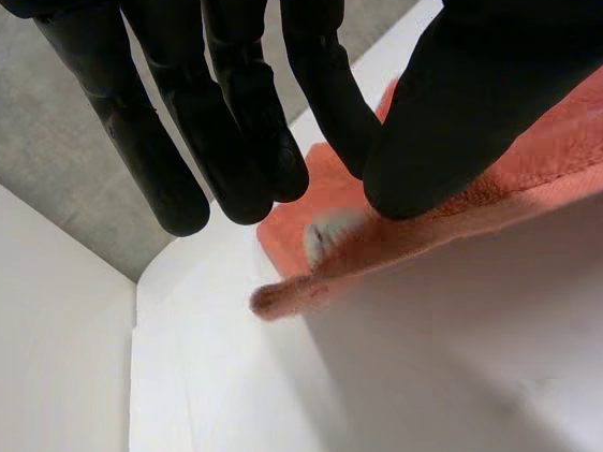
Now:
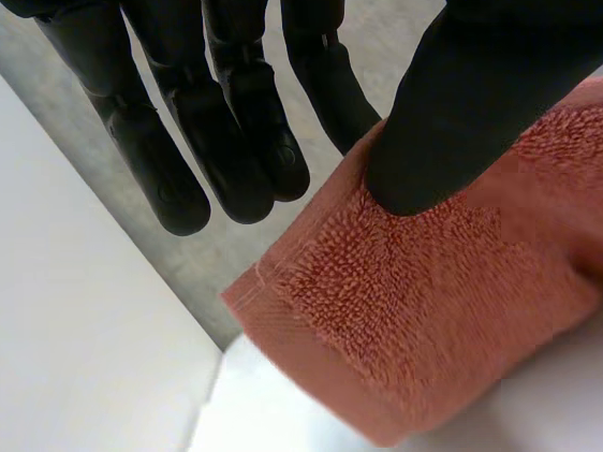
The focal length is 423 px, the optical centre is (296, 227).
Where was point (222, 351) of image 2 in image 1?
[135, 282]
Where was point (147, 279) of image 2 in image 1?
[46, 233]
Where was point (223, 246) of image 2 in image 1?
[115, 188]
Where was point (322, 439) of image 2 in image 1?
[238, 326]
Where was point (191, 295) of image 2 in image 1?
[93, 239]
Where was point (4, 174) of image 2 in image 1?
out of view
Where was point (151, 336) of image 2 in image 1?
[69, 283]
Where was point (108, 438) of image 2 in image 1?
[64, 369]
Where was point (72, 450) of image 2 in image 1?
[38, 383]
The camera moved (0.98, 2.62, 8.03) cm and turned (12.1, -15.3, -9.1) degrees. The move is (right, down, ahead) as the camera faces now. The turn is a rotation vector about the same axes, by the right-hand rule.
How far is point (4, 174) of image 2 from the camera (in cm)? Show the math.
Match in image 1: out of view, so can't triangulate
Depth by eye ≈ 43.7 cm
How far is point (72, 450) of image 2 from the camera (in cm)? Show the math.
Match in image 1: (38, 383)
Lens distortion: small
With the camera's turn undone = (38, 383) rotated by (-12.1, 15.3, 9.1) degrees = (132, 432)
Disparity in x = 132 − 72 = 60 px
Pixels from centre = 132 − 296 = -164 px
Depth = (focal length × move right − pixels from centre × move ahead) ÷ disparity = (423 × 0.98 − (-164) × 8.03) ÷ 60 = (414.54 − (-1316.92)) ÷ 60 = 1731.46 ÷ 60 = 28.9 cm
